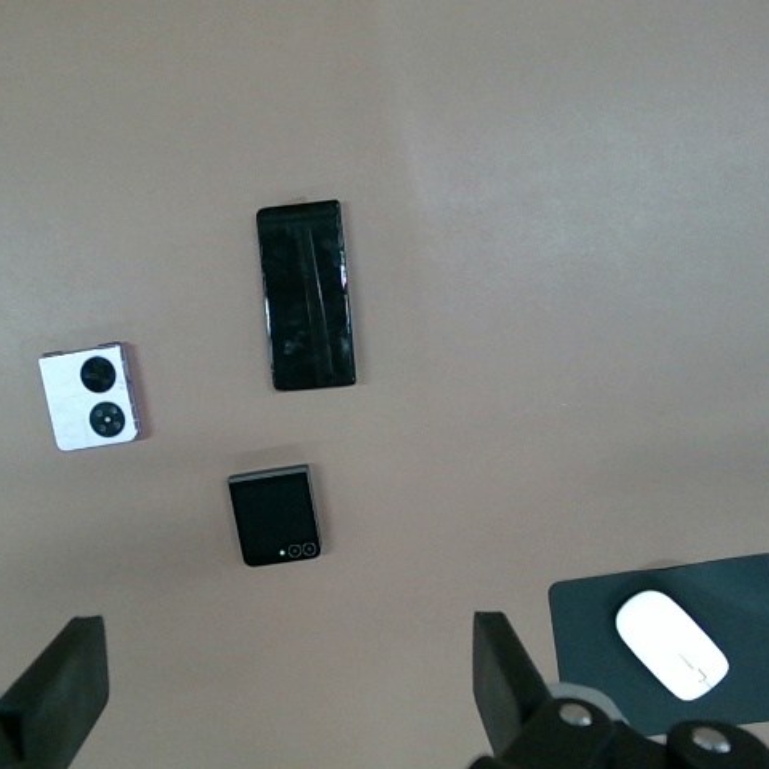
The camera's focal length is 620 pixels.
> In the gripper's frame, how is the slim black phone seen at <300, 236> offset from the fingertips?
left: 1.7cm / up: 16.0cm / forward: 36.9cm
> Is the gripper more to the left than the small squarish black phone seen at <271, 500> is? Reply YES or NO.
NO
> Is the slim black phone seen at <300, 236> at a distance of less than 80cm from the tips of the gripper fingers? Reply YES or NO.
YES
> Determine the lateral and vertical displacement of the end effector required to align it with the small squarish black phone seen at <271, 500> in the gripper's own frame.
left: 4.3cm / down: 6.7cm
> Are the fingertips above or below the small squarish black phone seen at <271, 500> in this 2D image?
below
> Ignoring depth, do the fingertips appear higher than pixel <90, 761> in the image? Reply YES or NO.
YES
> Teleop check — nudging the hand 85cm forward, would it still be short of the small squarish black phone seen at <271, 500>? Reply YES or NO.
NO
